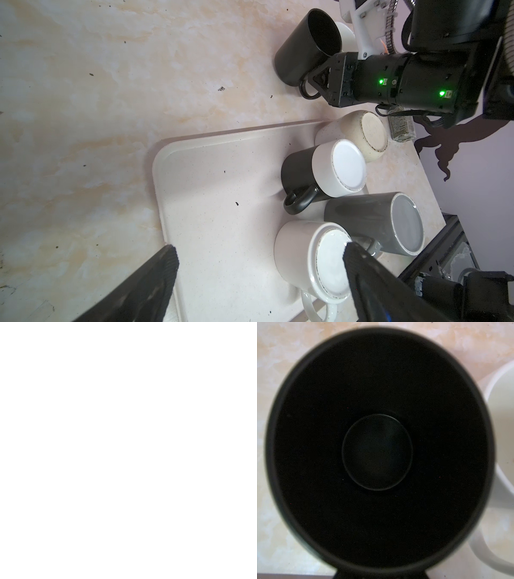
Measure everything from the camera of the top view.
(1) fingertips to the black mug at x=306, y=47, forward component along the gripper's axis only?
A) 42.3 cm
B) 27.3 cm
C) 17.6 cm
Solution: B
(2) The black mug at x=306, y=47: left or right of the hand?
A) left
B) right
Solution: B
